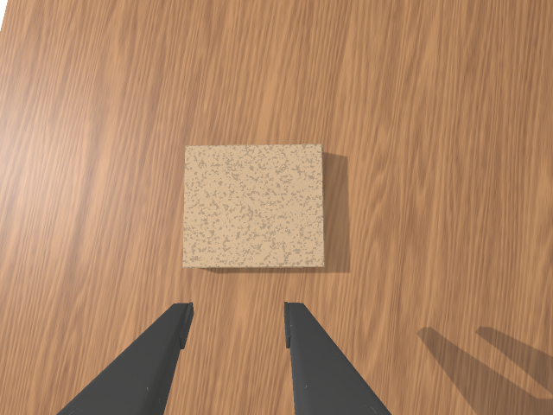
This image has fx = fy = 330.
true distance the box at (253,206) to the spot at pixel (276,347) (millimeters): 107
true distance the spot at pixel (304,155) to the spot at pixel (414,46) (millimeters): 132
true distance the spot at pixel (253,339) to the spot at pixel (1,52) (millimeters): 311
